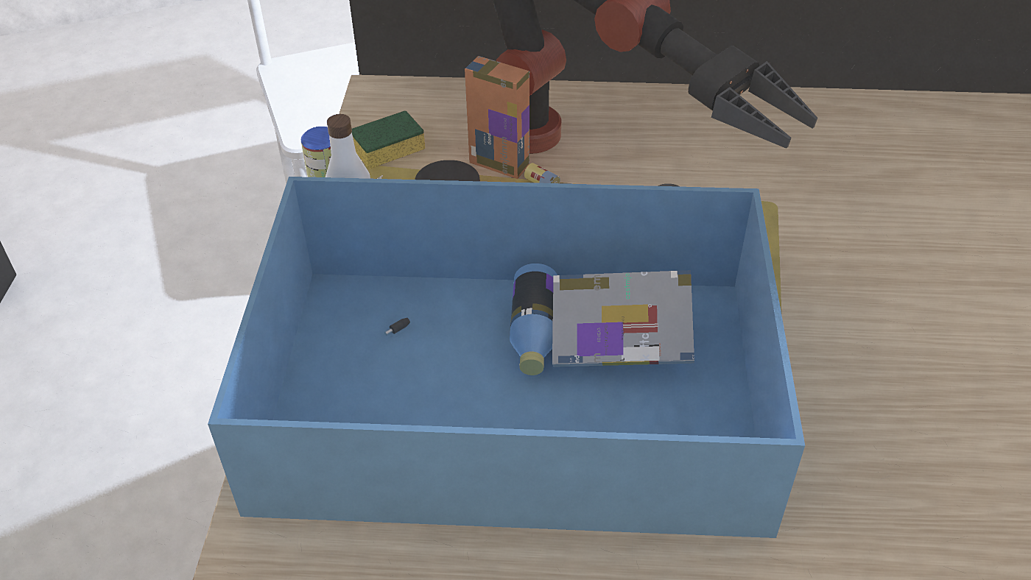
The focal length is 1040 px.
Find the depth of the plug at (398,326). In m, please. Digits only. 1.36
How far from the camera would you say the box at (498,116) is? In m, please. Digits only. 1.53
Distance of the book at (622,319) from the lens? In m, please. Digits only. 1.29
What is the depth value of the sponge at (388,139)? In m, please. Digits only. 1.61
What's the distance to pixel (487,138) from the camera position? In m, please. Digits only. 1.57
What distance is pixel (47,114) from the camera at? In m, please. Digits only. 3.31
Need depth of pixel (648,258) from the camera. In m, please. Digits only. 1.39
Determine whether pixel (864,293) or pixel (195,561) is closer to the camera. pixel (864,293)
